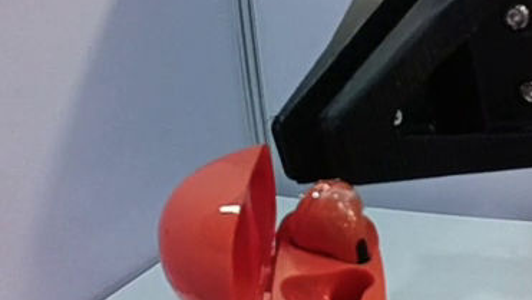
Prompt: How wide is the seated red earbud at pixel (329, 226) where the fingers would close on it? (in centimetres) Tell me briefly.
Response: My estimate is 1.6 centimetres.

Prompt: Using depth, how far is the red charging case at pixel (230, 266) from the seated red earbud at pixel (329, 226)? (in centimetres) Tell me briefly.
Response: My estimate is 2.0 centimetres.

